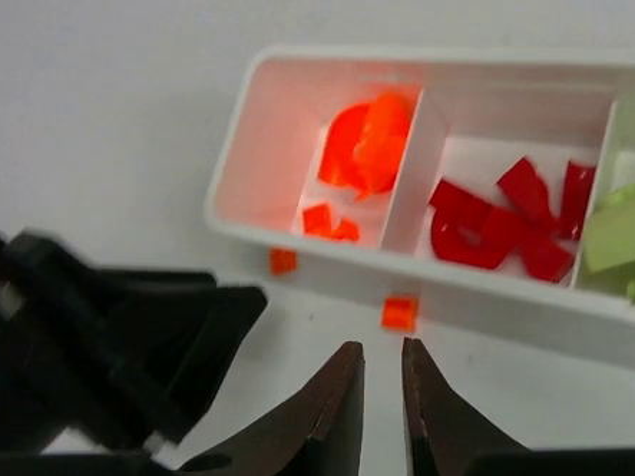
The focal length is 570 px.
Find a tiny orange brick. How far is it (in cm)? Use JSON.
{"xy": [397, 314], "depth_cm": 28.2}
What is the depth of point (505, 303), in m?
0.270
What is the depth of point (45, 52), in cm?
47.0
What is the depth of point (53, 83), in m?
0.455
